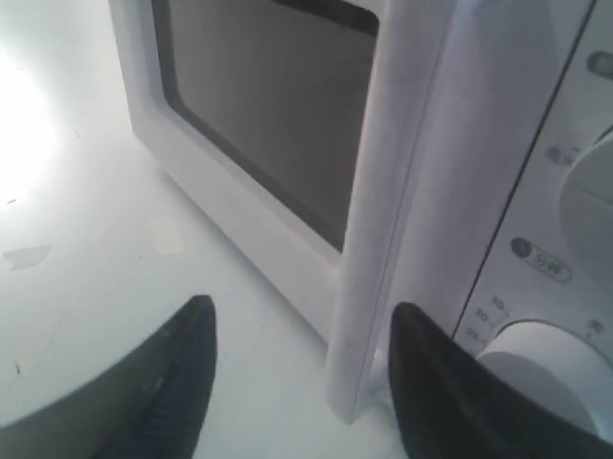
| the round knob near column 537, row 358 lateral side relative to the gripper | right |
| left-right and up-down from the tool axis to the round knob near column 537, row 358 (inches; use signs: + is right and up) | 2.8, -0.9 |
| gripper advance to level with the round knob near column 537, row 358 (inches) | 0.7 |
